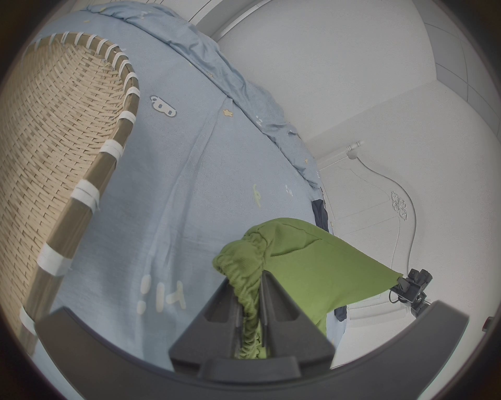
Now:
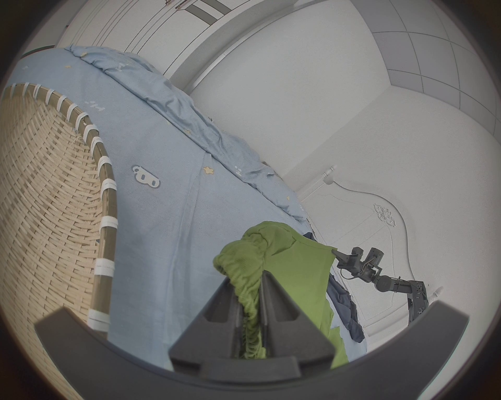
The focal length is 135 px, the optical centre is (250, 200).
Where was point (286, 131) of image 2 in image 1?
[317, 94]
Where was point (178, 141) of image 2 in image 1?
[199, 81]
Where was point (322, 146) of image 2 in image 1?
[353, 119]
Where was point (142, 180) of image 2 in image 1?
[159, 108]
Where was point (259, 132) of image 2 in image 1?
[288, 90]
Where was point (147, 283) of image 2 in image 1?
[147, 195]
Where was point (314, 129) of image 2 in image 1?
[348, 98]
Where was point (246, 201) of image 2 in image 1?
[262, 150]
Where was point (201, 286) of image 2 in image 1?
[200, 211]
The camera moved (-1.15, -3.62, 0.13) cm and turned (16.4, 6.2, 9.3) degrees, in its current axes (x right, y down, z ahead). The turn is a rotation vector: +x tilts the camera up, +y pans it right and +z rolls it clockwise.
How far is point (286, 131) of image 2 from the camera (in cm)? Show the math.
Same point in image 1: (317, 94)
Lens distortion: too large to triangulate
Depth ≈ 148.2 cm
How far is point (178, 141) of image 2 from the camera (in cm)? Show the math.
Same point in image 1: (199, 81)
Lens distortion: too large to triangulate
Depth ≈ 32.2 cm
